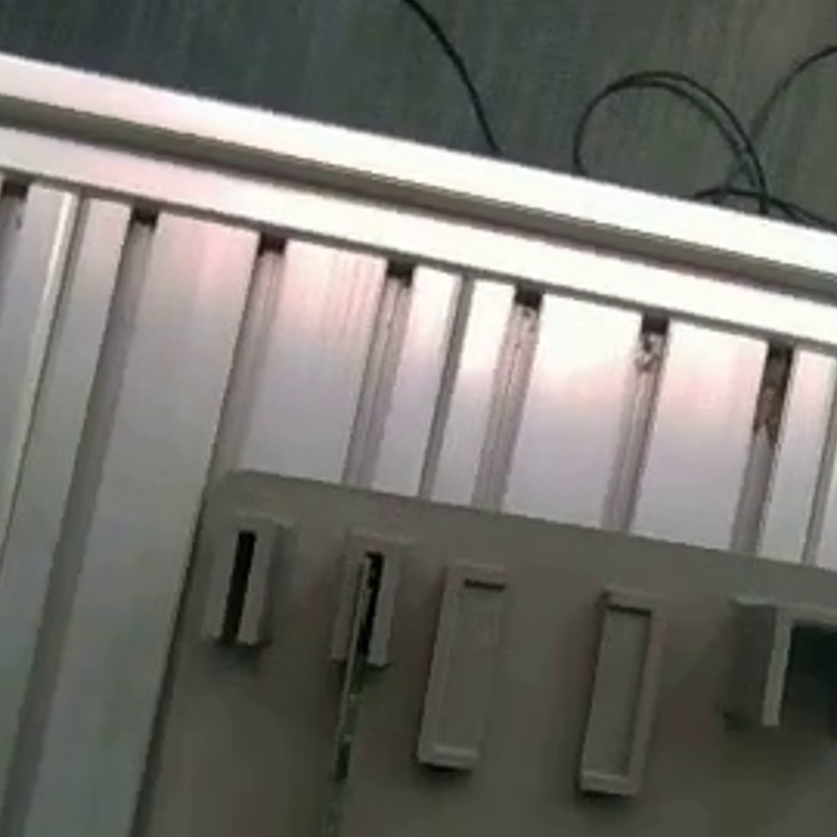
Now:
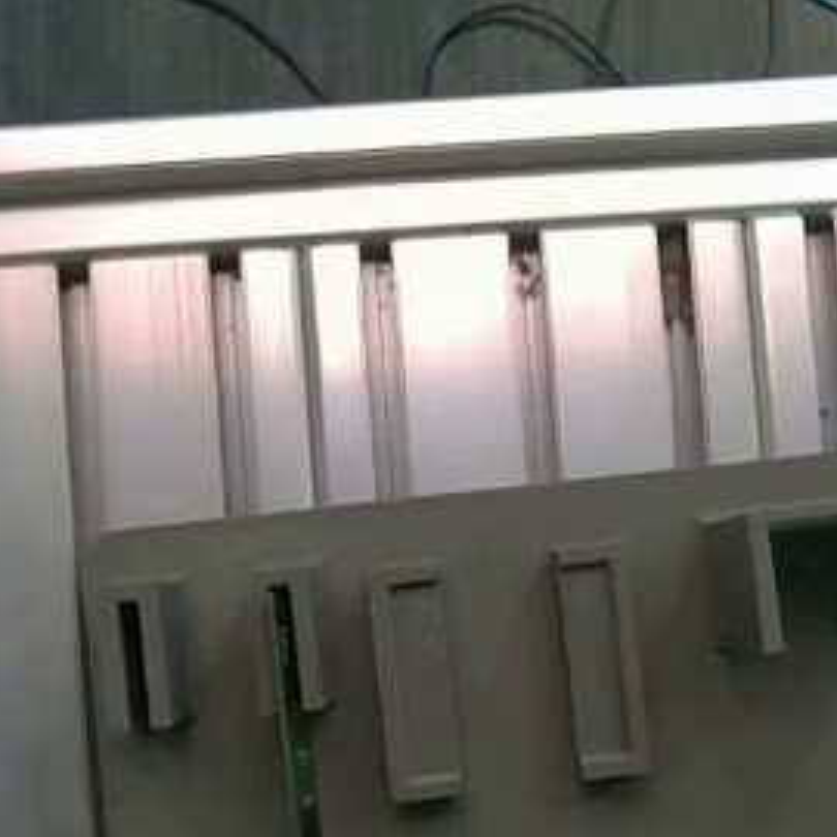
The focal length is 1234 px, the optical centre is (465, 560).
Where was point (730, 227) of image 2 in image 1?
[830, 362]
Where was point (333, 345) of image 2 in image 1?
[471, 366]
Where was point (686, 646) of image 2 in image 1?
[695, 701]
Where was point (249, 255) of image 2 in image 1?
[423, 271]
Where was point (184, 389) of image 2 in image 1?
[336, 366]
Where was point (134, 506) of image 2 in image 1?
[267, 453]
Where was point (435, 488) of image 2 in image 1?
[523, 510]
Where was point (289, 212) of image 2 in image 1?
[468, 244]
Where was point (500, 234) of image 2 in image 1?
[637, 312]
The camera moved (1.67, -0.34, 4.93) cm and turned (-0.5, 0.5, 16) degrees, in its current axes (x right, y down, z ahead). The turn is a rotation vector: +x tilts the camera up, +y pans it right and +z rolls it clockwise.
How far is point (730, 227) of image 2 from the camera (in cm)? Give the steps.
In image 1: (830, 362)
Lens distortion: small
Without the rotation = (830, 362) rotated by (0.5, -0.5, -16) degrees = (749, 260)
Parallax in y = 260 - 227 = 33 px
Pixels from centre = 260 - 560 = -300 px
Depth = (focal length * move down - pixels from centre * move ahead) / parallax = (1234 * (-0.34) - (-300) * 4.93) / 33 = (-419.56 - (-1479)) / 33 = 1059.44 / 33 = 32.1 cm
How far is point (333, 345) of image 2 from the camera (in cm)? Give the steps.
In image 1: (471, 366)
Lens distortion: small
Without the rotation = (471, 366) rotated by (0.5, -0.5, -16) degrees = (405, 362)
Parallax in x = 405 - 333 = 72 px
Pixels from centre = 405 - 465 = -60 px
Depth = (focal length * move right - pixels from centre * move ahead) / parallax = (1234 * 1.67 - (-60) * 4.93) / 72 = (2060.78 - (-295.8)) / 72 = 2356.58 / 72 = 32.7 cm
